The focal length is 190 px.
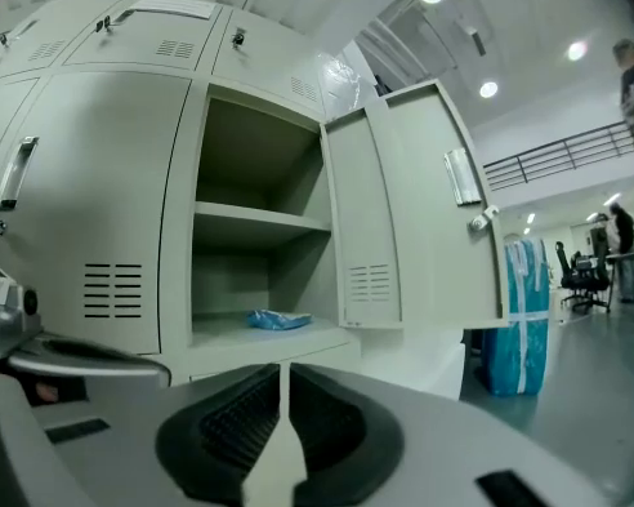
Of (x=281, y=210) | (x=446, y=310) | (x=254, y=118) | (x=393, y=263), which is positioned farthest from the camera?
(x=281, y=210)

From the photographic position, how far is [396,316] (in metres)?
0.295

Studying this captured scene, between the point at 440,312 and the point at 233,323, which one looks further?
the point at 233,323

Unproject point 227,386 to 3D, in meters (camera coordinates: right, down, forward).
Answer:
(-0.036, 0.056, 0.064)

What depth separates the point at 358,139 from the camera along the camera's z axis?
364 mm

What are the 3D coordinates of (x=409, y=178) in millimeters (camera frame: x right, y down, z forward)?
(154, -123, 308)

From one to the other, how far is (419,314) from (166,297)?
1.108 feet

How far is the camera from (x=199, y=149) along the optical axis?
23.5cm

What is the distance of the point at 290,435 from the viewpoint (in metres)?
0.228

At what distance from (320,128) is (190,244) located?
36.8 cm

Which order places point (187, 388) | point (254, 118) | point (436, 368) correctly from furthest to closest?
point (436, 368) > point (254, 118) > point (187, 388)

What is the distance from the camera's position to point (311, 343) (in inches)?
10.99

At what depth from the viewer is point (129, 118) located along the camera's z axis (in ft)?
0.531

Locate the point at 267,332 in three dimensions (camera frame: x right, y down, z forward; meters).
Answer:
(-0.080, 0.131, 0.298)

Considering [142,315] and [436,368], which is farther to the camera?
[436,368]

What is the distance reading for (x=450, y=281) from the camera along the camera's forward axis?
26.4cm

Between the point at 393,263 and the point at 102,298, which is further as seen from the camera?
the point at 393,263

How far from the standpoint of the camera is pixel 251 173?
0.578 m

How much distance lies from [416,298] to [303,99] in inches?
17.90

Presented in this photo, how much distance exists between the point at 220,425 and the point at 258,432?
1.38 inches

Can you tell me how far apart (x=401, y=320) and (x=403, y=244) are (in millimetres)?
116

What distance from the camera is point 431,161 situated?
296 millimetres

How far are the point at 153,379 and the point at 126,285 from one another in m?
0.130
